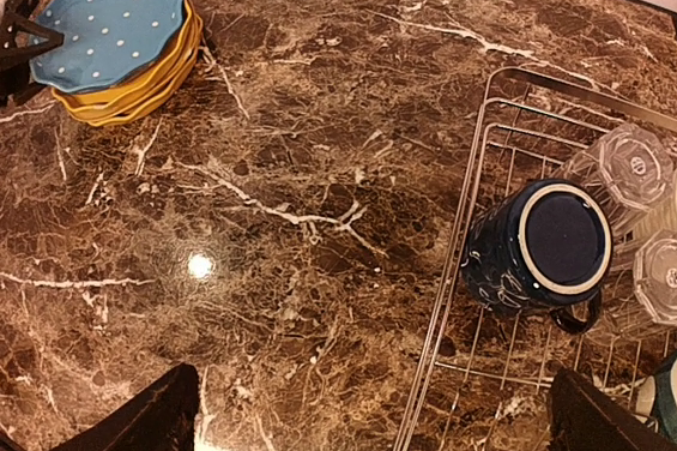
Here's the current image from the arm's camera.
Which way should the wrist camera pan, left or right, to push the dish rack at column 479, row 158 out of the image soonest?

left

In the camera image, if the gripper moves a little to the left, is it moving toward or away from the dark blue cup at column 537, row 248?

away from

